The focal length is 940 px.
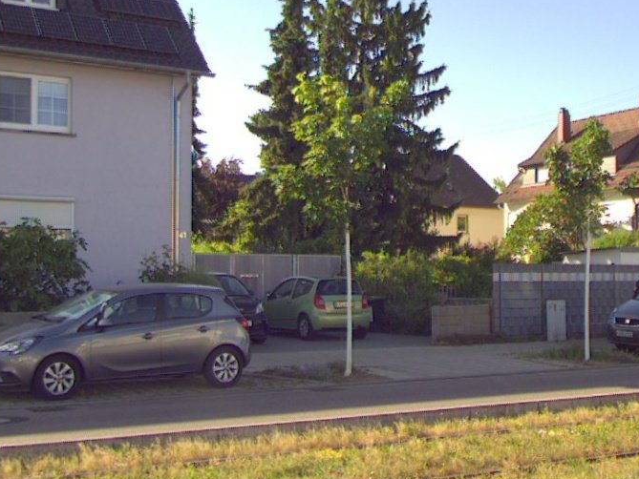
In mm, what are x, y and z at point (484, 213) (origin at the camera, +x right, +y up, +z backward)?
(13414, 2006, -76643)

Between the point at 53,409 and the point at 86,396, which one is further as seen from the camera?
the point at 86,396

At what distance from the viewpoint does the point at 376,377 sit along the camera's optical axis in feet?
49.0

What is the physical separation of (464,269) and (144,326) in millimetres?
18853

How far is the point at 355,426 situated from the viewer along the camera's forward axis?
9129 mm

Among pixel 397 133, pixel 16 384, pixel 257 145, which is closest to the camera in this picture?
pixel 16 384

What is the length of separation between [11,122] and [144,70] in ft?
11.8

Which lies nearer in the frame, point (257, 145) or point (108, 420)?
point (108, 420)

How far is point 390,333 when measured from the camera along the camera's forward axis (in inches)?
865

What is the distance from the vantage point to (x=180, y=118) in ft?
79.2

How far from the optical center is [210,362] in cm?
1376

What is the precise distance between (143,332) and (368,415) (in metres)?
4.81

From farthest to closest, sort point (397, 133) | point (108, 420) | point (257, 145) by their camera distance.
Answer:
1. point (397, 133)
2. point (257, 145)
3. point (108, 420)

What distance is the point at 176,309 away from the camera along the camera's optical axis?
14.6 metres

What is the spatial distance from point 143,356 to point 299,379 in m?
2.44

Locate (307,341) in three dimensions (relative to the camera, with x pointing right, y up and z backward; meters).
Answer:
(-0.26, -2.06, -19.69)

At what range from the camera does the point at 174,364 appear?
1357 cm

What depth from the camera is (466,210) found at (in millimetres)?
75734

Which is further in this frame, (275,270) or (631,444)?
(275,270)

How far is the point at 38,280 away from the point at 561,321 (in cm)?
1217

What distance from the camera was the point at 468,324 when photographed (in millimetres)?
21296

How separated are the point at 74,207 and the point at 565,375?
509 inches

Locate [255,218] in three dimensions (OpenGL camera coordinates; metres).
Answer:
(-2.23, 0.72, -32.38)
